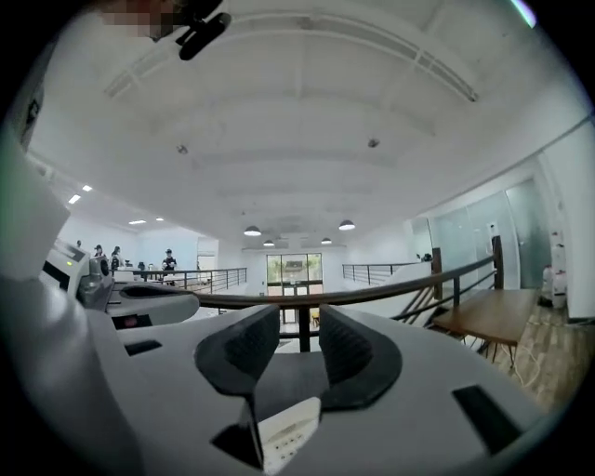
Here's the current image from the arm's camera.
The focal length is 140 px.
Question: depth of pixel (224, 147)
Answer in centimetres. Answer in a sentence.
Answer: The distance between the lens and pixel (224, 147) is 262.7 centimetres.

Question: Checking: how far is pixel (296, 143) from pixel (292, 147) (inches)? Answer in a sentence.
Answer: The distance of pixel (296, 143) from pixel (292, 147) is about 5.7 inches.

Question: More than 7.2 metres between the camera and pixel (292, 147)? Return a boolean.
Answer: False

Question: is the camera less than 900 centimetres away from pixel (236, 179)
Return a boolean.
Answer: True

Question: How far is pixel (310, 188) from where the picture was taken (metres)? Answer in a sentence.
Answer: From the lens, pixel (310, 188) is about 4.557 metres away.

